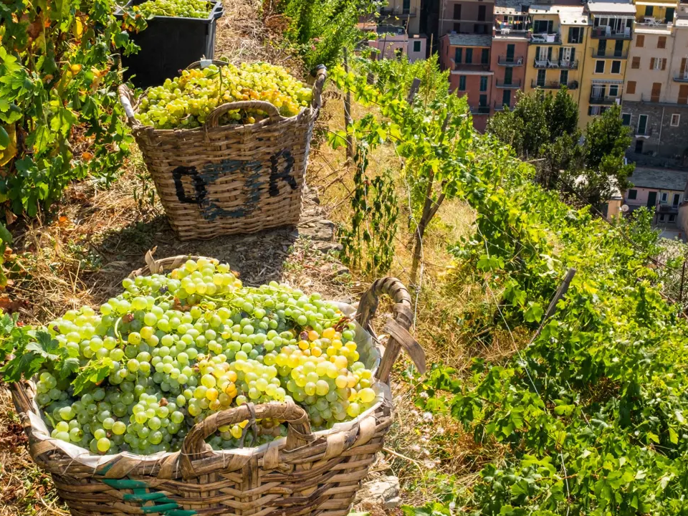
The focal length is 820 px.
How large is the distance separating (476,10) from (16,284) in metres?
30.2

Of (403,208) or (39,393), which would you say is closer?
(39,393)

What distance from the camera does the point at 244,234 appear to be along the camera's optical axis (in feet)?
11.3

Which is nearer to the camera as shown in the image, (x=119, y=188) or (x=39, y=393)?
(x=39, y=393)

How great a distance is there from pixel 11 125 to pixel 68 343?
140cm

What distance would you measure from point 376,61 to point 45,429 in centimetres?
544

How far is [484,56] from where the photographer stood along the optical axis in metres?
29.0

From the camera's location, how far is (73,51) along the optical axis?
336 centimetres

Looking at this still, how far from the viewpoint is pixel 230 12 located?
6606 mm

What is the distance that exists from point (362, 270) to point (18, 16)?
65.4 inches

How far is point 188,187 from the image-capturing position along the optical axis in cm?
316

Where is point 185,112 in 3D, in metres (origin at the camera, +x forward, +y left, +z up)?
(3.15, 0.62, 0.56)

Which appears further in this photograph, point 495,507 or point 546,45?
point 546,45

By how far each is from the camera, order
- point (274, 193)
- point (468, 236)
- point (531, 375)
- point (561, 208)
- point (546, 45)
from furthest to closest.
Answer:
point (546, 45) → point (561, 208) → point (468, 236) → point (274, 193) → point (531, 375)

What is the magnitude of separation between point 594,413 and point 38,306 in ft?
6.44

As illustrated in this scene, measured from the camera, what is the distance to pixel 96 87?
3.52m

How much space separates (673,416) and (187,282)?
1890mm

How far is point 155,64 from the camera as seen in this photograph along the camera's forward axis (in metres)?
4.60

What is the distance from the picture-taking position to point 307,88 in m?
3.53

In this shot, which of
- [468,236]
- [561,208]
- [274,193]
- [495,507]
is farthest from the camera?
[561,208]

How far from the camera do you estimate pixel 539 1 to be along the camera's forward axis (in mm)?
29872

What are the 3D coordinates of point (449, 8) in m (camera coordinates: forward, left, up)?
(30.99, -3.98, 9.43)

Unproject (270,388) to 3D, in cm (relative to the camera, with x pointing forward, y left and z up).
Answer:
(163, 15, -26)
